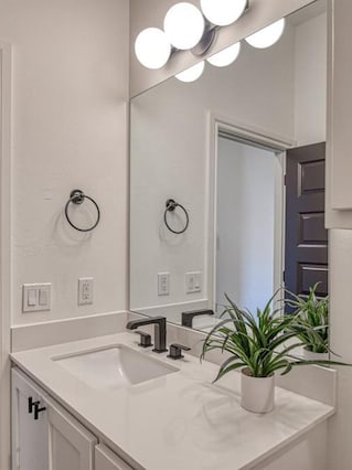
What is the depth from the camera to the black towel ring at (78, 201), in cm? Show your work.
Edges: (81, 189), (81, 232)
Physical size across the line of sight ≈ 18.5 cm
Size in the image = 232 - 189 = 43 px
Focal length ≈ 370 px
Distance = focal length × physical size / size in the image = 370 × 18.5 / 43 = 159.2 cm
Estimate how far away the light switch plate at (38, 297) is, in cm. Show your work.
Edges: (36, 283), (36, 312)
Physical size across the line of sight ≈ 11.6 cm
Size in the image = 312 - 283 = 29 px
Distance = focal length × physical size / size in the image = 370 × 11.6 / 29 = 148.0 cm
